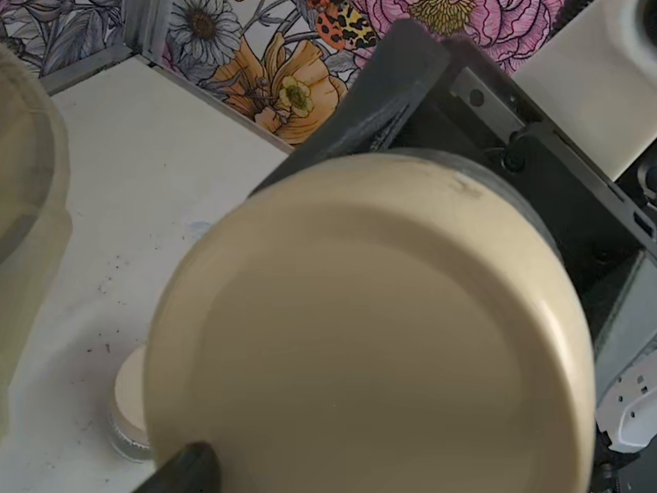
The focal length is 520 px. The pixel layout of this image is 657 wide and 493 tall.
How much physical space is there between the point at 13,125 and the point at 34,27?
446mm

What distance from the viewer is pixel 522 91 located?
0.17 meters

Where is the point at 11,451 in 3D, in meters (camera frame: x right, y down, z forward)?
(-0.232, 0.143, 0.517)

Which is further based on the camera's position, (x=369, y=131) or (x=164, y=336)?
(x=369, y=131)

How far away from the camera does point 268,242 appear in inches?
3.57

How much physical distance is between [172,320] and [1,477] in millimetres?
475

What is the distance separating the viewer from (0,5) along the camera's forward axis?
66.7 centimetres

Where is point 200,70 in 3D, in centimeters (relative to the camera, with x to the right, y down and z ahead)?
(-19.2, -26.9, 90.2)

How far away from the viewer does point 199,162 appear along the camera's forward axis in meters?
0.77

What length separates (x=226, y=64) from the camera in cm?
87.4

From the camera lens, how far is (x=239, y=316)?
9.7 centimetres

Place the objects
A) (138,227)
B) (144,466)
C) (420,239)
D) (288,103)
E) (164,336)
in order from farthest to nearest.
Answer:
(288,103) → (138,227) → (144,466) → (164,336) → (420,239)

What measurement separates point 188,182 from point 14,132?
39.2 cm

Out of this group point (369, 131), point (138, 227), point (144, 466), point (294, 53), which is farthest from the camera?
point (294, 53)

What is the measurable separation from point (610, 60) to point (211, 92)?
84.3cm

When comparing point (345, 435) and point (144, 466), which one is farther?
point (144, 466)

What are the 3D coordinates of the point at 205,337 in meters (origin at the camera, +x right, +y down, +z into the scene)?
(-0.019, 0.014, 0.100)

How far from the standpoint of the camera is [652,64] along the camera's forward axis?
0.12 m

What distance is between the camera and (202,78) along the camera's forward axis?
2.988 feet

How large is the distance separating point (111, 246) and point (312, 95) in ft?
1.13

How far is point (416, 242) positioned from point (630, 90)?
4.34 inches

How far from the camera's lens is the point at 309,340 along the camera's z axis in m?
0.09

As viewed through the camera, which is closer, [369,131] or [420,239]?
[420,239]
